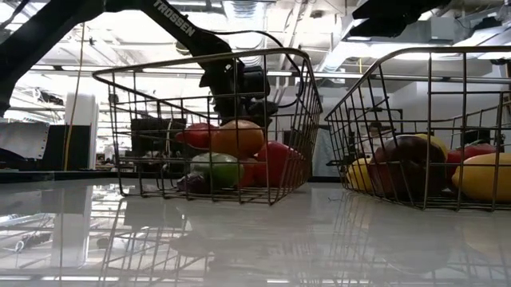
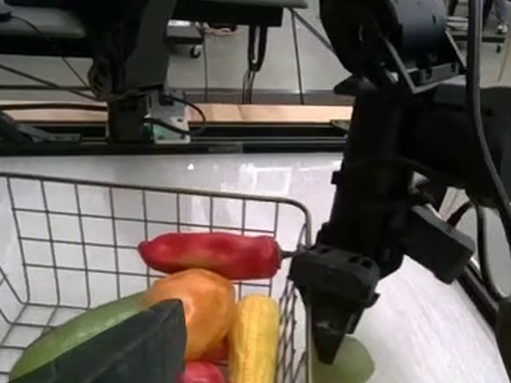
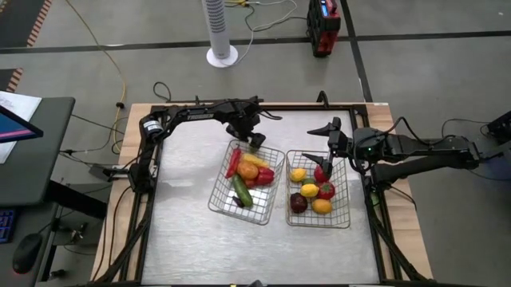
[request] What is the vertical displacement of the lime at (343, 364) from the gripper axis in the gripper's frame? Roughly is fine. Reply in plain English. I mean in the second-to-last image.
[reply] Target offset 0.18 metres down.
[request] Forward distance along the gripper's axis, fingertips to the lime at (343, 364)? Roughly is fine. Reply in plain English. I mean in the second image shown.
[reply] About 0.25 metres, forward only.
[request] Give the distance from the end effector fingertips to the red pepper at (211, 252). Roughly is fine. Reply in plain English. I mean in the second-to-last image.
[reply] 0.27 metres.
